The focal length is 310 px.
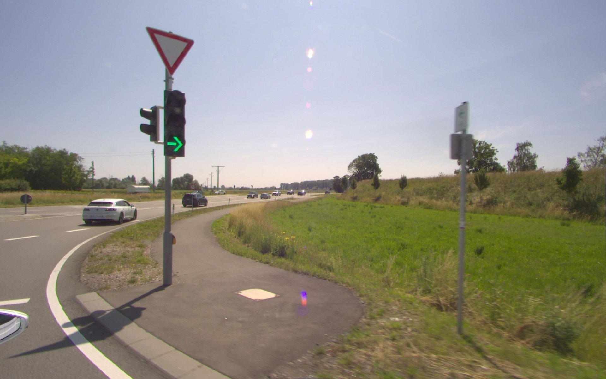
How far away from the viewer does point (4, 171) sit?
110ft

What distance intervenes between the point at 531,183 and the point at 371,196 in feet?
115

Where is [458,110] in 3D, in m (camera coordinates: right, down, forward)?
(1.87, -0.98, 3.73)

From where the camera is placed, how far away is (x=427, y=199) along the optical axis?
186 feet

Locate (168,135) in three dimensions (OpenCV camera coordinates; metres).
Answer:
(-2.40, -1.03, 5.53)

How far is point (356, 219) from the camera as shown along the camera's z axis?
3134 centimetres

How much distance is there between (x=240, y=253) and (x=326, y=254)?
215 inches

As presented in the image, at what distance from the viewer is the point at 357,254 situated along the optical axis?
14726 mm

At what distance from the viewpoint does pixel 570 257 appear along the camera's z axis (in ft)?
49.5

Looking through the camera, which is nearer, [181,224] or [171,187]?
[171,187]

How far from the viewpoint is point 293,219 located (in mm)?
30723

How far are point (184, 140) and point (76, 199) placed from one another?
42.2 m

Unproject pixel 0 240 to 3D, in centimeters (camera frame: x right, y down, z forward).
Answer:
(-1052, 151, 1076)

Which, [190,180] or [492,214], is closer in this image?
[190,180]

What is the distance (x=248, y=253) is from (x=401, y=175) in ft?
188

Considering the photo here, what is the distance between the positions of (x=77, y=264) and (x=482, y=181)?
48962 mm

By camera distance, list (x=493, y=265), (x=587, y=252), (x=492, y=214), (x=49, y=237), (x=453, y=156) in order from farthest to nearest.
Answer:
(x=492, y=214), (x=587, y=252), (x=493, y=265), (x=49, y=237), (x=453, y=156)

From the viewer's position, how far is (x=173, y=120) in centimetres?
559

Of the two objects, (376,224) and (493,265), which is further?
(376,224)

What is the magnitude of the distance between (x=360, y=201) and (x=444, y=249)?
59.5 meters

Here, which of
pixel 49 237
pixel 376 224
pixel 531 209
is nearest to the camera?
pixel 49 237

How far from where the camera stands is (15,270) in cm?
660

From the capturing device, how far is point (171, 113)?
5525mm
